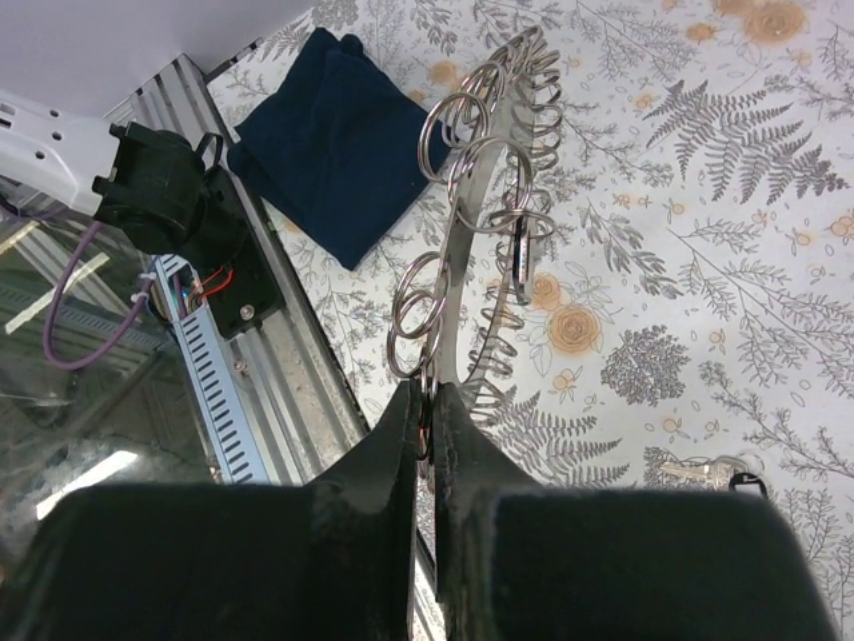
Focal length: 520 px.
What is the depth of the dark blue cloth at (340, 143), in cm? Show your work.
Actual size ~ 16.2 cm
Edge pixels: (283, 212), (391, 83)
Size in pixels = sqrt((391 - 283)**2 + (212 - 83)**2) = 168 px
Depth = focal length * actual size / size in pixels = 520 * 16.2 / 168 = 50.1 cm
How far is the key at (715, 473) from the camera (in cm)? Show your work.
Actual size ~ 4.4 cm
Edge pixels: (678, 477), (747, 470)
Size in pixels = sqrt((747 - 678)**2 + (477 - 470)**2) = 69 px
Depth = focal length * actual size / size in pixels = 520 * 4.4 / 69 = 33.2 cm
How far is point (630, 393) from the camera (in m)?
0.38
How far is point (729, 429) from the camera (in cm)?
35.4
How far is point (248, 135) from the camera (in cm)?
54.1
